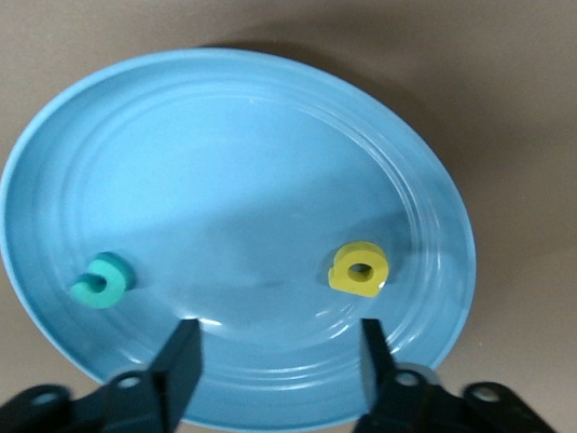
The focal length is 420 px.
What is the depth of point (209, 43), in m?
0.158
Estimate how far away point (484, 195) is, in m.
0.180
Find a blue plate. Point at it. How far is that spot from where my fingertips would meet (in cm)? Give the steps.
Where the fingertips would meet: pixel (280, 337), depth ~ 16.4 cm
Blue plate: pixel (222, 168), depth ~ 17.5 cm
Forward = object depth - fingertip depth = 17.5 - 16.4 = 1.1 cm
Right of the fingertips ~ -2.5 cm
Down from the fingertips ~ -6.7 cm
Straight-line distance = sqrt(forward**2 + right**2 + down**2) = sqrt(1.1**2 + (-2.5)**2 + (-6.7)**2) = 7.2 cm
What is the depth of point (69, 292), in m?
0.196
